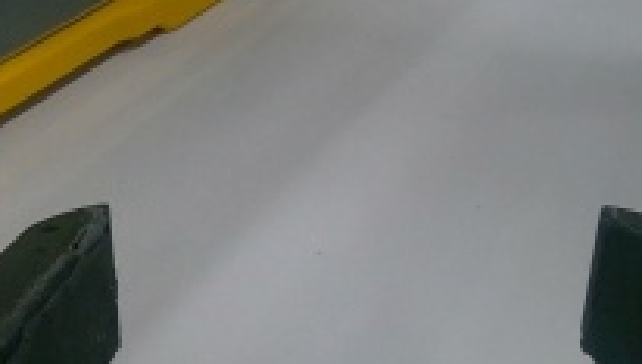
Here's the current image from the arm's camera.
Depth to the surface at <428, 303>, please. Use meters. The camera is 0.249 meters from the surface at <428, 303>.
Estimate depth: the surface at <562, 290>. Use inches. 10.2 inches from the camera.
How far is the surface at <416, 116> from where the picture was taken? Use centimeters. 32.9 centimeters from the camera.
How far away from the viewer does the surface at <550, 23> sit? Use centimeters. Depth: 40.7 centimeters.
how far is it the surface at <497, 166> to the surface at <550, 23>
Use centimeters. They're about 14.2 centimeters apart.
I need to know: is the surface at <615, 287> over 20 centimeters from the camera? nope
